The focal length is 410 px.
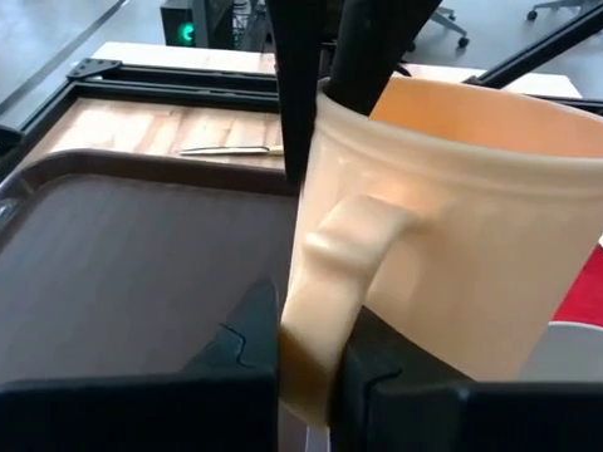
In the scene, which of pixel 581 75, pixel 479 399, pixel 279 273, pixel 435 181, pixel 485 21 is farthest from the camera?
pixel 485 21

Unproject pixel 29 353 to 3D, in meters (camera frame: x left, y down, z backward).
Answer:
(0.214, 0.101, -0.301)

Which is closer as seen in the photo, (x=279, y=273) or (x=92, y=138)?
(x=279, y=273)

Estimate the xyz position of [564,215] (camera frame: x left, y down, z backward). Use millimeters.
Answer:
(-59, -2, -96)

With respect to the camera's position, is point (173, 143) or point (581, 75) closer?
point (173, 143)

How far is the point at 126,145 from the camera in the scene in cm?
50.2

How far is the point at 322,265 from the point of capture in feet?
0.267

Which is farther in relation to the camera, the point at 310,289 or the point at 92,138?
the point at 92,138

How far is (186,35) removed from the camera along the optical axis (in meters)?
1.813

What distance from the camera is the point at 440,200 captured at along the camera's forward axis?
0.094 m

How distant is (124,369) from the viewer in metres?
0.300

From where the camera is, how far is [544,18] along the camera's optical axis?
2861 millimetres

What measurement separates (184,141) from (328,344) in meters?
0.487

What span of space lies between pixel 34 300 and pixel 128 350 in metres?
0.104

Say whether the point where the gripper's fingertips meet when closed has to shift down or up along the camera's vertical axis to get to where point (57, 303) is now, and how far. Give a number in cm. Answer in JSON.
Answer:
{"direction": "down", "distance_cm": 4.7}

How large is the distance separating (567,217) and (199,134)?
49.2 cm

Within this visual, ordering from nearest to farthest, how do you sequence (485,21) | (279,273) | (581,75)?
(279,273)
(581,75)
(485,21)

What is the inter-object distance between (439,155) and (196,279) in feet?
1.013

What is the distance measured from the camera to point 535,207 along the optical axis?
93 mm

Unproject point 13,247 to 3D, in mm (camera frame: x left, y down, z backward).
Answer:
(282, 22, -374)

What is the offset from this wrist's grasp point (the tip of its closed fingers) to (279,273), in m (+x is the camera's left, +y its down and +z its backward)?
(0.022, 0.024, -0.268)

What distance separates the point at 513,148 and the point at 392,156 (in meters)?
0.083

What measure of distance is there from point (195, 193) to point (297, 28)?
0.363 meters

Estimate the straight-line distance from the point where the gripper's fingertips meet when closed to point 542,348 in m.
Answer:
0.248

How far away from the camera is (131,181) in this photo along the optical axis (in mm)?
456

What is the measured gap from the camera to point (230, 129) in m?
0.546

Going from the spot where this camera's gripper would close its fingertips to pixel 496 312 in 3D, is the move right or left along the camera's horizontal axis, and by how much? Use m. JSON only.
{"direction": "right", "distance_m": 0.049}
